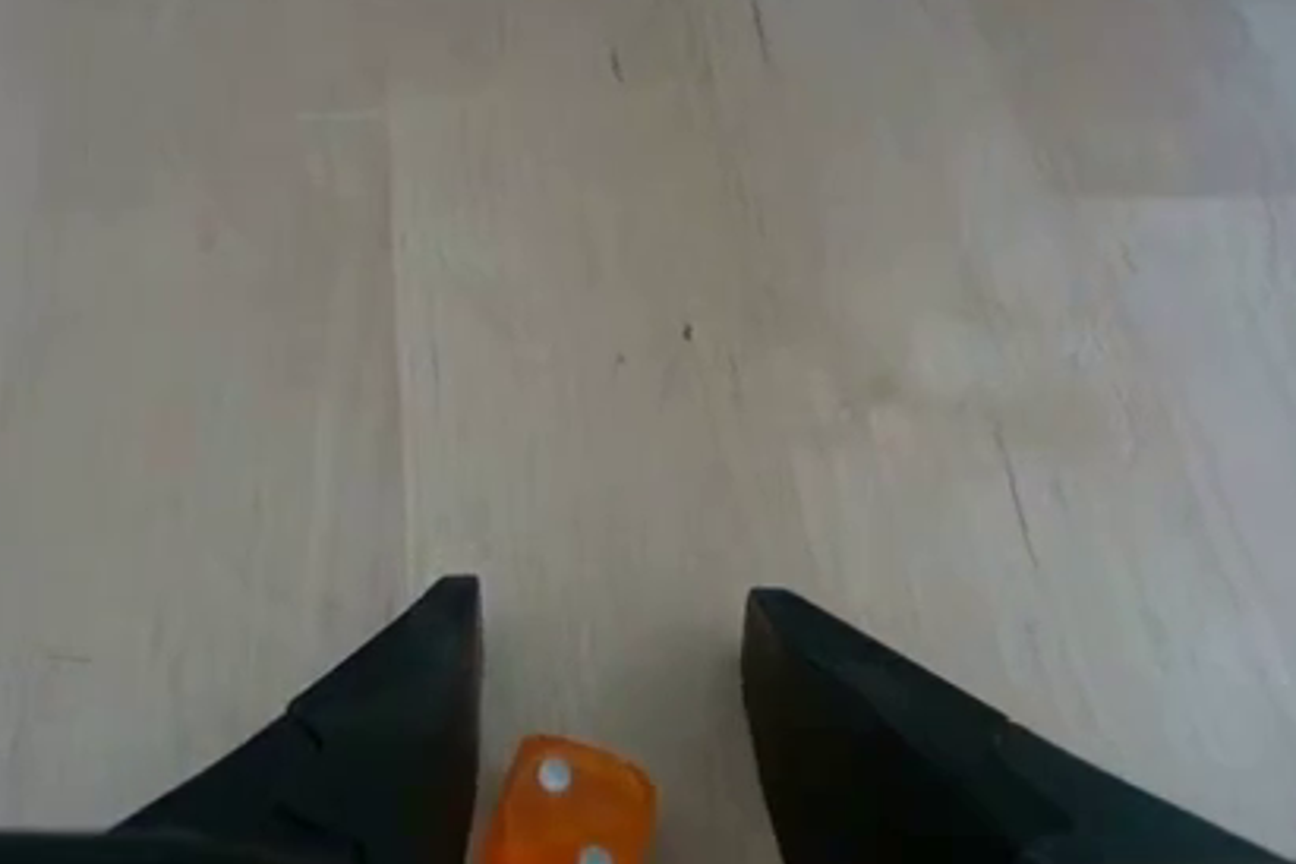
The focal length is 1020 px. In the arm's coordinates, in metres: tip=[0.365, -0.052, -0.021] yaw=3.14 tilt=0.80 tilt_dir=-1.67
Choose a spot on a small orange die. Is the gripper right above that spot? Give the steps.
Small orange die: at (572, 818)
Going straight down, the gripper lands at: (590, 651)
Gap right in the image ≈ -0.005 m
Gap up in the image ≈ -0.020 m
Image right, in the arm's axes = (cos(yaw), sin(yaw)) = (cos(3.14), sin(3.14)) = (-1.000, 0.002)
Image up, in the arm's axes = (-sin(yaw), cos(yaw)) = (-0.002, -1.000)
Move = gap right × image right + gap up × image up = -0.005 × (-1.000, 0.002) + (-0.020) × (-0.002, -1.000) = (0.005, 0.020) m
Goal = tip + move = (0.365, -0.052) + (0.005, 0.020) = (0.370, -0.032) m
Distance to move = √(0.005² + 0.020²) = 0.021 m
Lined up (within 0.02 m)? 0.021 ≥ 0.02, so no
